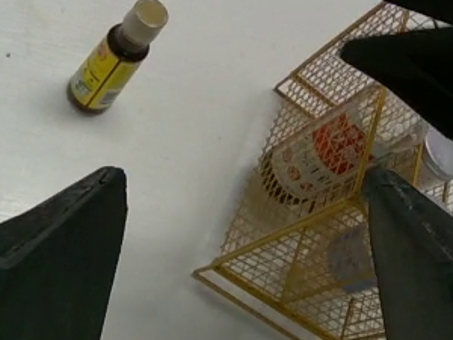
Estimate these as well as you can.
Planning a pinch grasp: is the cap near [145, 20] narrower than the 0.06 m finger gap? Yes
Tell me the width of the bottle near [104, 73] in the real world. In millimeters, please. 35
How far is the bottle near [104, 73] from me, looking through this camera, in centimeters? 50.2
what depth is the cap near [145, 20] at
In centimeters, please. 45.0
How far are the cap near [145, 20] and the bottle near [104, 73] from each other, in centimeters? 7.7
